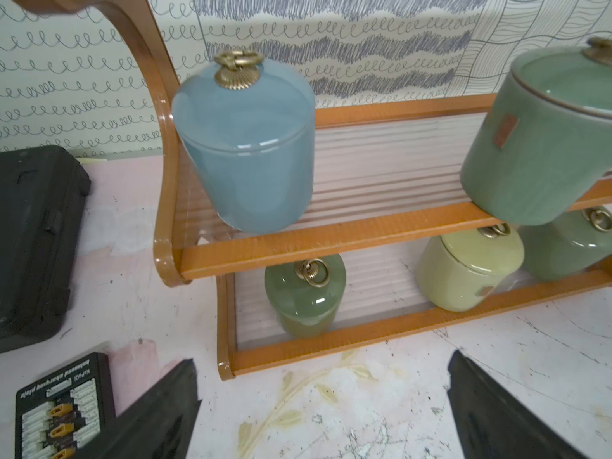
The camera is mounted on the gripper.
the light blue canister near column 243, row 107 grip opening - 6.7 centimetres.
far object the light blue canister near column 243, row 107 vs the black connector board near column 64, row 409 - The black connector board.
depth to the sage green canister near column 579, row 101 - 13.3 centimetres.
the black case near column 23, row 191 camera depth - 30.1 centimetres.
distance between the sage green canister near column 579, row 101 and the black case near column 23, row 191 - 50.7 centimetres.
